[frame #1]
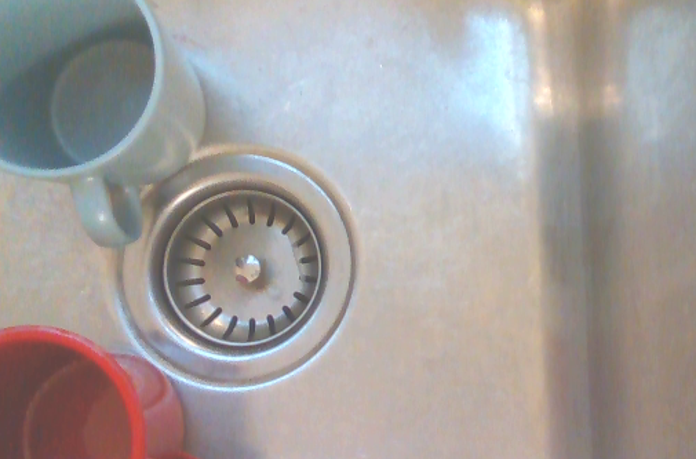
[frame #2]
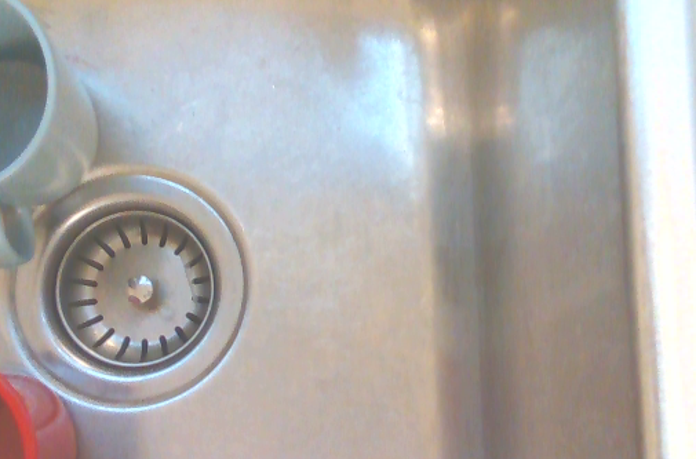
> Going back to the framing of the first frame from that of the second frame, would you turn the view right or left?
left
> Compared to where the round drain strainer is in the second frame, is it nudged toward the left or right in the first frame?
right
